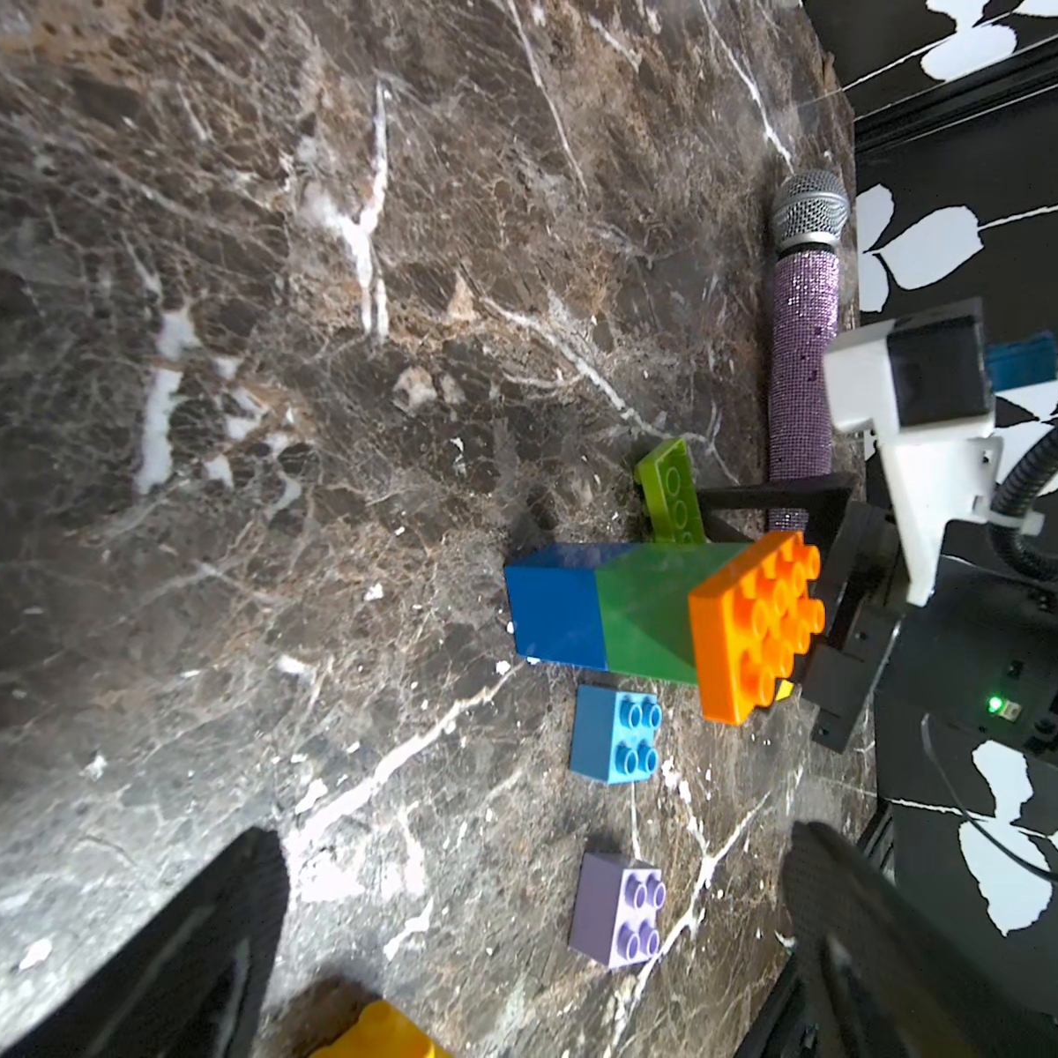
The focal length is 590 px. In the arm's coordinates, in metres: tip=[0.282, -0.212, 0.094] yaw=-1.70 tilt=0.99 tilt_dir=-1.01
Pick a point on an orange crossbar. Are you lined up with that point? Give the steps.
Orange crossbar: at (758, 629)
Going straight down, the gripper lands at: (277, 753)
Gap right in the image ≈ 0.082 m
Gap up in the image ≈ 0.028 m
Image right, in the arm's axes = (cos(yaw), sin(yaw)) = (cos(-1.70), sin(-1.70)) = (-0.129, -0.992)
Image up, in the arm's axes = (-sin(yaw), cos(yaw)) = (0.992, -0.129)
Move = gap right · image right + gap up · image up = 0.082 · (-0.129, -0.992) + 0.028 · (0.992, -0.129) = (0.017, -0.085) m
Target = tip + move = (0.282, -0.212) + (0.017, -0.085) = (0.299, -0.297) m
Length of the move = √(0.017² + (-0.085)²) = 0.087 m
Lined up (within 0.02 m)? 0.087 ≥ 0.02, so no
